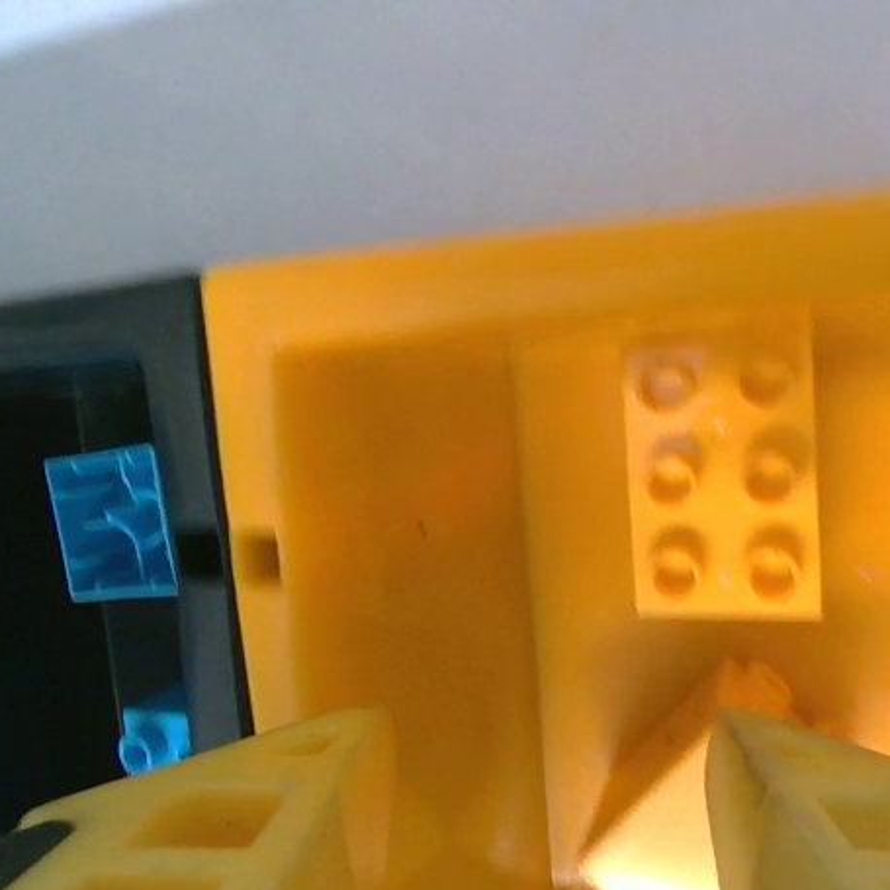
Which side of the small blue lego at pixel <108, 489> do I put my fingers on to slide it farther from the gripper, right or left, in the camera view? Right.
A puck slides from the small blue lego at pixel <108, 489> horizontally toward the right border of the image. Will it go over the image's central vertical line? Yes.
